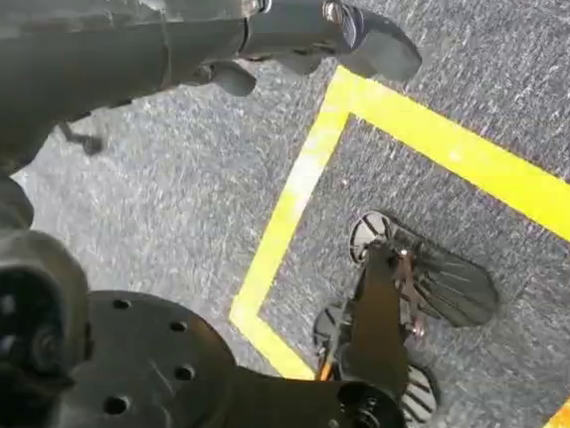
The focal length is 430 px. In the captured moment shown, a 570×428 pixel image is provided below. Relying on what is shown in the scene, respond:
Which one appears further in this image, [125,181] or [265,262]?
[125,181]

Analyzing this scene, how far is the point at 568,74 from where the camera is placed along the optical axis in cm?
48.4

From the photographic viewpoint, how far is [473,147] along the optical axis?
0.559m

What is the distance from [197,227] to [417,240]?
51.7 cm

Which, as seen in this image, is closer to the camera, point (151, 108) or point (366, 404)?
point (366, 404)

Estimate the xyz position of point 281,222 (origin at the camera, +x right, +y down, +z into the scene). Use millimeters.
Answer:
(-6, 15, 795)

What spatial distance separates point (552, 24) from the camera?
0.493 m

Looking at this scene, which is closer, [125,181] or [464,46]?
[464,46]

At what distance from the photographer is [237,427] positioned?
224 millimetres

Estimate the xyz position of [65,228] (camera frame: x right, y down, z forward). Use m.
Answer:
(-0.660, 0.043, 1.337)

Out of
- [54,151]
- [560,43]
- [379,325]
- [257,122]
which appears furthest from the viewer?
[54,151]

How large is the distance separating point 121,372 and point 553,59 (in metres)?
0.557

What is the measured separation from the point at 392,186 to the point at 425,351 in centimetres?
24.9

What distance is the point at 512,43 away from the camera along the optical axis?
52.1 cm

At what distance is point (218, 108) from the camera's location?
0.880 m

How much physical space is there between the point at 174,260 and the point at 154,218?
0.116 m

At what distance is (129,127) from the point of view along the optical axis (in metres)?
1.083

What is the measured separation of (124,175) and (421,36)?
80.1cm

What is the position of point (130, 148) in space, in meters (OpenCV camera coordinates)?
(-0.379, -0.161, 1.086)

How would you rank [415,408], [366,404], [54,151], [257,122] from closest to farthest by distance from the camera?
[366,404] → [415,408] → [257,122] → [54,151]

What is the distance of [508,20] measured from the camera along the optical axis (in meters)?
0.523

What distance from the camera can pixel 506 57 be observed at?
52.7 cm

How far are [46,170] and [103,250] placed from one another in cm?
41.8
